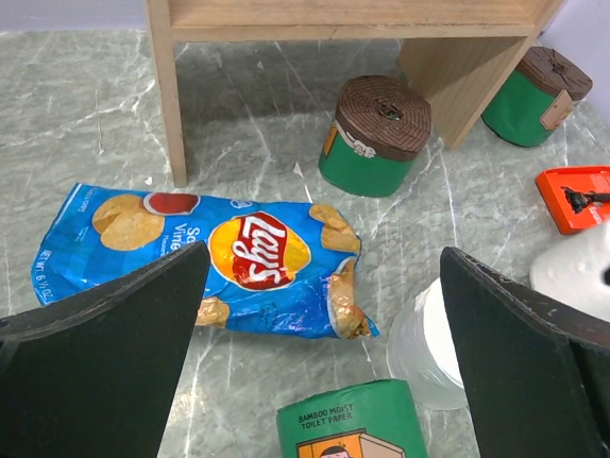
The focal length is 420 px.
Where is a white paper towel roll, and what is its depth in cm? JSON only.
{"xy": [568, 272], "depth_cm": 43.4}
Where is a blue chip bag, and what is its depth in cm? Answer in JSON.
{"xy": [284, 258], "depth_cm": 39.7}
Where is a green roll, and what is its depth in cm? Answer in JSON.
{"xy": [365, 420], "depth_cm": 29.7}
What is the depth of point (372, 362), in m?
0.430
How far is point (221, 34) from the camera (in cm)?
33.1
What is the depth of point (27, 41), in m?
0.543
